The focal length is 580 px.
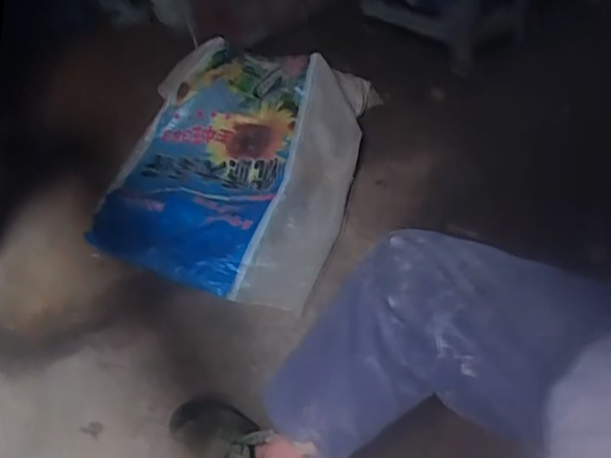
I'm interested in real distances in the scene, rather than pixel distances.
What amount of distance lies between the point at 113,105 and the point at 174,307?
62.8 centimetres

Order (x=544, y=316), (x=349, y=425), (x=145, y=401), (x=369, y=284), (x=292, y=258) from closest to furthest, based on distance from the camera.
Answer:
(x=544, y=316)
(x=369, y=284)
(x=349, y=425)
(x=145, y=401)
(x=292, y=258)

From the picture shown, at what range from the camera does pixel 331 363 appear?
0.608 meters

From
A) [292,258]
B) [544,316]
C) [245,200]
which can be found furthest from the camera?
[245,200]

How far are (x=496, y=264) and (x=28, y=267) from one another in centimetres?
97.3

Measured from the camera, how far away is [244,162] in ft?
4.330

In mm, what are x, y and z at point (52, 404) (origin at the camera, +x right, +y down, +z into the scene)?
(-414, 288, 941)

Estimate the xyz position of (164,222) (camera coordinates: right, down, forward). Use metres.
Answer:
(-0.294, -0.014, 1.198)

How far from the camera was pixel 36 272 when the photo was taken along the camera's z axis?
113.8cm

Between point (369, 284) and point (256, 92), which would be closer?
point (369, 284)

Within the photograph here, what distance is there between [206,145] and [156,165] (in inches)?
4.94

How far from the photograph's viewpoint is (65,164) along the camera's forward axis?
137.2 cm

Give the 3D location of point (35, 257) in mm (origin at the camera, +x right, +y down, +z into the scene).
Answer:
(-540, 58, 1149)

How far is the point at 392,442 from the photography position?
0.861 m

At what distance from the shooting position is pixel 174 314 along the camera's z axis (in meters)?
1.059

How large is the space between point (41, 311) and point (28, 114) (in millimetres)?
490

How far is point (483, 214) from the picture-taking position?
51.03 inches

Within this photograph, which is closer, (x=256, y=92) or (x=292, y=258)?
(x=292, y=258)

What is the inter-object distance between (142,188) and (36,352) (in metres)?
0.416

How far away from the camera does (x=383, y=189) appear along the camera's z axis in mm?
1281

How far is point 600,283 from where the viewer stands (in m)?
0.462

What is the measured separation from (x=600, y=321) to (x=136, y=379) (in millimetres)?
751

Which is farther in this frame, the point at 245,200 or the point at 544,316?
the point at 245,200
